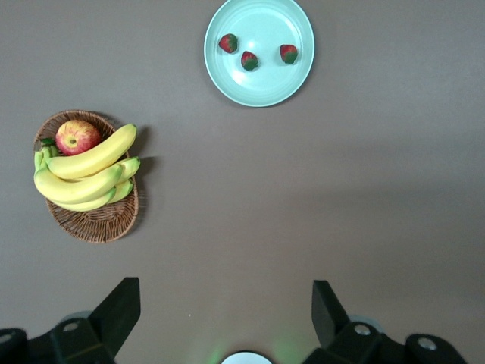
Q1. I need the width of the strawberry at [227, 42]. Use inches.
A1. 1.3 in, roughly.

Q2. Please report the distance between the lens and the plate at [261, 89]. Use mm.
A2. I'd say 557 mm.

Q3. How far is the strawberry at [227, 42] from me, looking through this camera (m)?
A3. About 0.519 m.

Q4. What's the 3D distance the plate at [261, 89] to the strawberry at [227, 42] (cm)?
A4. Somewhere around 10.3 cm.

